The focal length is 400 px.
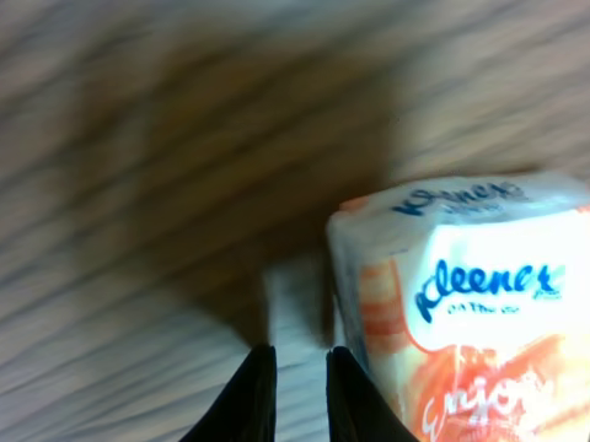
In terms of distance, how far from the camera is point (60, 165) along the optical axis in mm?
82

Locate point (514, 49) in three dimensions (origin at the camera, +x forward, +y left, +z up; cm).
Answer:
(8.2, -4.6, 3.6)

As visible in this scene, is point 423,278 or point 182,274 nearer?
point 423,278

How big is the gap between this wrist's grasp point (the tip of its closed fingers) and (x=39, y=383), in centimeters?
6.6

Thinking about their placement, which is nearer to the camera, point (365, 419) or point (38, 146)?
point (365, 419)

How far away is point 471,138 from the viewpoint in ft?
0.29

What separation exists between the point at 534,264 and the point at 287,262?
0.05m

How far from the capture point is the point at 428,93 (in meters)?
0.08

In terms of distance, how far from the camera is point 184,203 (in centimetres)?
8.7

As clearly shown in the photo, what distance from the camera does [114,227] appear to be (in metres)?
0.09

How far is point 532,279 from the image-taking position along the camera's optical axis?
7.6 cm

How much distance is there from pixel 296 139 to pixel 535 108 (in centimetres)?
5.4

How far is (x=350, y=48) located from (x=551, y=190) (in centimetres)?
5.2

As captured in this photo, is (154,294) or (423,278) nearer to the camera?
(423,278)

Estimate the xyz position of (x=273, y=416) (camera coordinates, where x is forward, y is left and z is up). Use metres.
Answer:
(0.090, 0.005, -0.044)

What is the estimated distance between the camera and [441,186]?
8.7 centimetres

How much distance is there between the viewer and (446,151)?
0.290ft

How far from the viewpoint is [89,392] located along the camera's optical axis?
0.10 meters

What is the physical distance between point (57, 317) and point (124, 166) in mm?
41

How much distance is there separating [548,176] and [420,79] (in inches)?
1.52

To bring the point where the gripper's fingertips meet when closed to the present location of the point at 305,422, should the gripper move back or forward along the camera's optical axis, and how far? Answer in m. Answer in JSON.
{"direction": "forward", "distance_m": 0.018}

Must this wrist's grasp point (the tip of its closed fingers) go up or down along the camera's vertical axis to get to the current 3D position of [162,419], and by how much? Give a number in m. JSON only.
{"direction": "down", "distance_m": 0.019}

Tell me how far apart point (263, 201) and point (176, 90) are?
0.095 feet

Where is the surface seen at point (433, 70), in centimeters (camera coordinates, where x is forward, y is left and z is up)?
(8.2, -2.9, 3.1)

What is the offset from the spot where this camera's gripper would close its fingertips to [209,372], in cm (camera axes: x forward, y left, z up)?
(0.9, 2.5, -0.5)
